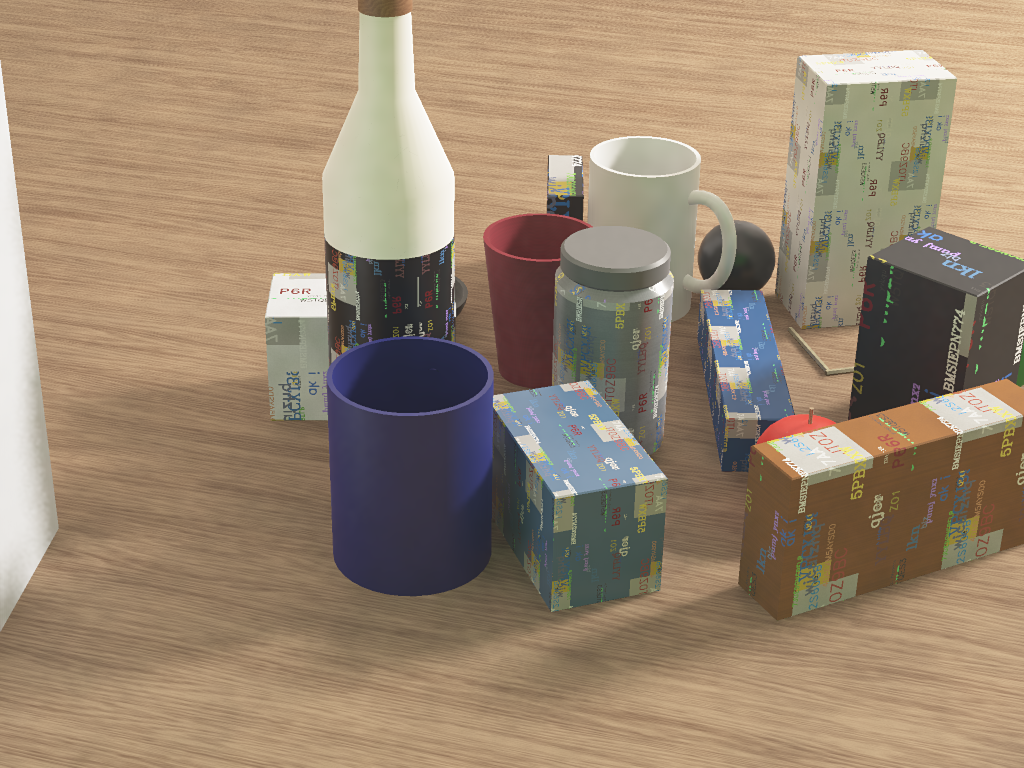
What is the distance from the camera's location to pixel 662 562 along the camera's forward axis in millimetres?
1029

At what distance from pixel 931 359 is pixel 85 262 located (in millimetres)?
641

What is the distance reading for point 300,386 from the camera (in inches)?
45.33

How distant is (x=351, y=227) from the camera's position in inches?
40.23

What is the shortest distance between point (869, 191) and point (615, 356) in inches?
10.86

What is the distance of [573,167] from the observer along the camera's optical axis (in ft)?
4.349

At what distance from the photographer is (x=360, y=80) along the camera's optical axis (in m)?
1.007

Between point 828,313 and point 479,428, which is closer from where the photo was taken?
point 479,428

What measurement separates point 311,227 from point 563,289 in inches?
16.14

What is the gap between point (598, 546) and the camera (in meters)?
0.975

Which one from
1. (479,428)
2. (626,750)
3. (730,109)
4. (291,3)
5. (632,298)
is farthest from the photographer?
(291,3)

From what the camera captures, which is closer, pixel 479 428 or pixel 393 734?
pixel 393 734

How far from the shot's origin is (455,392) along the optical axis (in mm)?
1027

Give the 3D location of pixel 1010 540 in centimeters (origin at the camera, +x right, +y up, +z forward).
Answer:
(28.8, -9.0, 104.3)

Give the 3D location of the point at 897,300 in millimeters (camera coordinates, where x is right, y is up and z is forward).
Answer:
(236, 51, 1107)

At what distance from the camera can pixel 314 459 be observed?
1122mm

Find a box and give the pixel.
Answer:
(936, 321)

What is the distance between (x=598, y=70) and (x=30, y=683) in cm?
102.2
